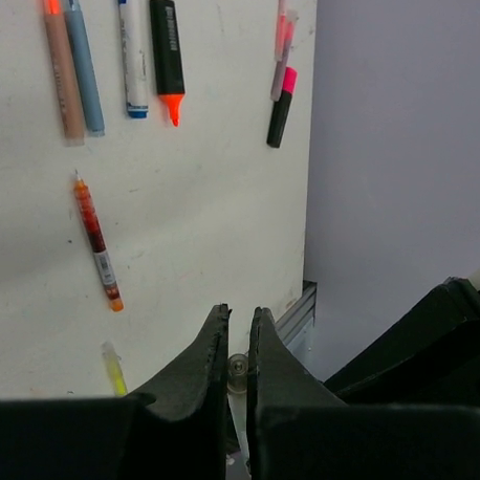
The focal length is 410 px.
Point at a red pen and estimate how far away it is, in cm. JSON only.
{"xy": [96, 240], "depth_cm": 31.0}
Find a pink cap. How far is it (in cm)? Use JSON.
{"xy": [289, 82], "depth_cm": 54.5}
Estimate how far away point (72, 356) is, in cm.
31.6
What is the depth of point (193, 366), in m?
0.091
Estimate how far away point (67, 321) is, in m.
0.306
